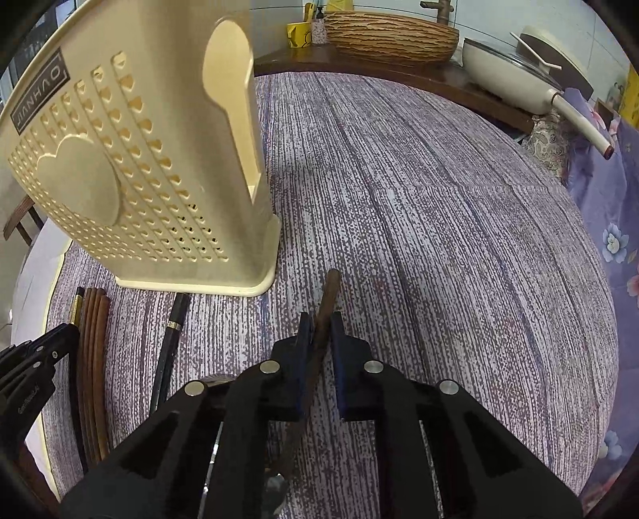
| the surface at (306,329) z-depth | 0.104 m |
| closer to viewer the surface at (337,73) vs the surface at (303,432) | the surface at (303,432) |
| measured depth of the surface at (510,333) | 0.118 m |
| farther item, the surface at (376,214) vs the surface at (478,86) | the surface at (478,86) |
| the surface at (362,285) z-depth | 0.142 m |
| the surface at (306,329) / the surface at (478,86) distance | 0.683 m |
